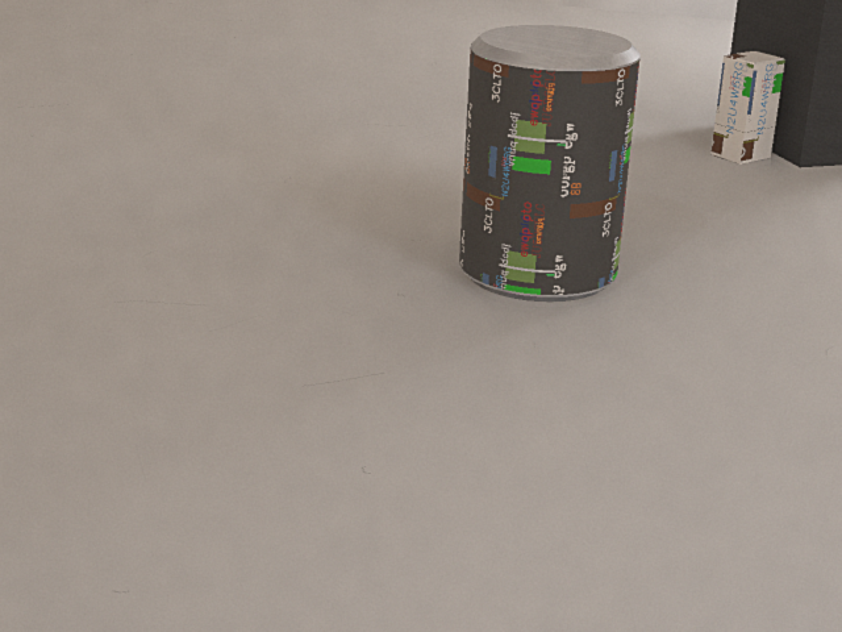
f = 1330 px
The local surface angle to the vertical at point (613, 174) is 0°.
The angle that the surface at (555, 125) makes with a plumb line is 0°.
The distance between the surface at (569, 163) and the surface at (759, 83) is 0.27 m.
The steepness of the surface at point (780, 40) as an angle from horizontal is 90°.
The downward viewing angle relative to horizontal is 24°.
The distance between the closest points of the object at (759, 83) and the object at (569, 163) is 0.20 m.
